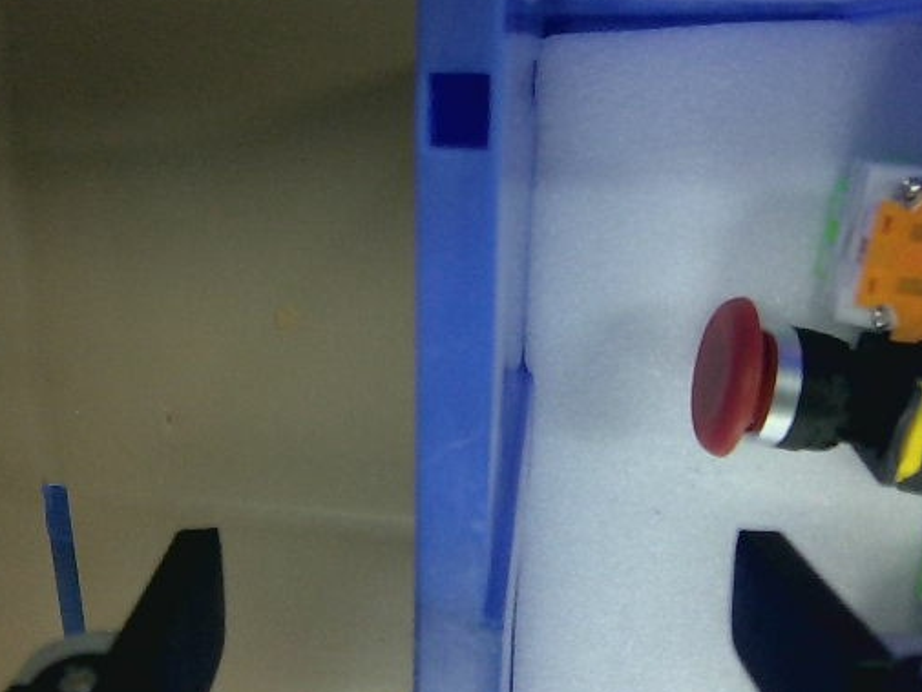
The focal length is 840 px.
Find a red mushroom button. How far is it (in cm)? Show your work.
Pixel: (734, 373)
Endpoints: (721, 456), (742, 298)
Apparent size = √((742 − 721)² + (456 − 298)²) = 159 px
Physical size ≈ 3.7 cm
Distance from the camera = focal length × physical size / apparent size = 840 × 3.7 / 159 = 19.5 cm
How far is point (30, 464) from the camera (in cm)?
31.4
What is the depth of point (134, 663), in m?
0.107
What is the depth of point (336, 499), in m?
0.291
